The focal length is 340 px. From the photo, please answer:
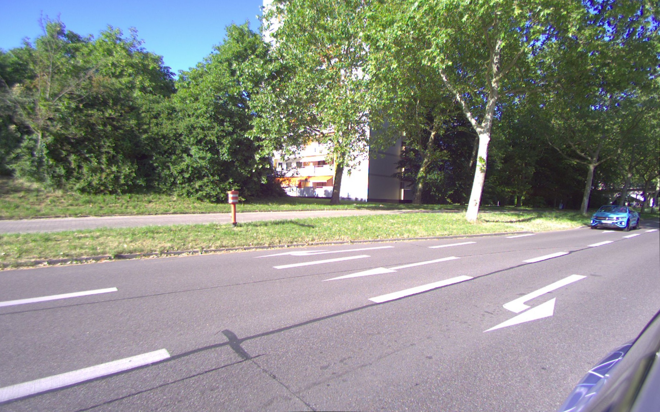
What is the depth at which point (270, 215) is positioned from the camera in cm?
1575

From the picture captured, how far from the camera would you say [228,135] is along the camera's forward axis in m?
19.0

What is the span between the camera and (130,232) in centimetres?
963

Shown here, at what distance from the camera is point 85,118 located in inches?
630

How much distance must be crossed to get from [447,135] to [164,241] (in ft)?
116

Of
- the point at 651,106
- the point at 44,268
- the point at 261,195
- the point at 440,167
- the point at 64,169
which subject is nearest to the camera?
the point at 44,268

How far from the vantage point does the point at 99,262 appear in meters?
7.66

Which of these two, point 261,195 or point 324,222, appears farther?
point 261,195

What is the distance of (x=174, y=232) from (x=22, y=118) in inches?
421

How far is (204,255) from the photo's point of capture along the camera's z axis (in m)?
8.88

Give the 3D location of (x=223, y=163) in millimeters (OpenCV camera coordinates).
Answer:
(-5818, -2132, 19401)

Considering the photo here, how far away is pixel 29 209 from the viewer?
13.1 m

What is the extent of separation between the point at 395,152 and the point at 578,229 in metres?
26.9

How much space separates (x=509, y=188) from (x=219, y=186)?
3586cm

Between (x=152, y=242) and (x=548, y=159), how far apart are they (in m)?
48.4

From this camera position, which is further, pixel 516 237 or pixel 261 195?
pixel 261 195

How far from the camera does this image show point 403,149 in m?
38.5

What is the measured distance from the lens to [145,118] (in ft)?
59.3

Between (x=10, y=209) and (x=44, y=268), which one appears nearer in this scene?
(x=44, y=268)

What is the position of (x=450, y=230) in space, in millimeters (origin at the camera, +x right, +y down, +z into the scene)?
(5462, 1187, 14878)

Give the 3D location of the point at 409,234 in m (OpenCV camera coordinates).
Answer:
(3.30, 1.23, 13.50)

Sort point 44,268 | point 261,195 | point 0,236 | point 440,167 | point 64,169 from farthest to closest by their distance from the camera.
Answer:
point 440,167 → point 261,195 → point 64,169 → point 0,236 → point 44,268

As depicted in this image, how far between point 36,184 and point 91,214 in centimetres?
382
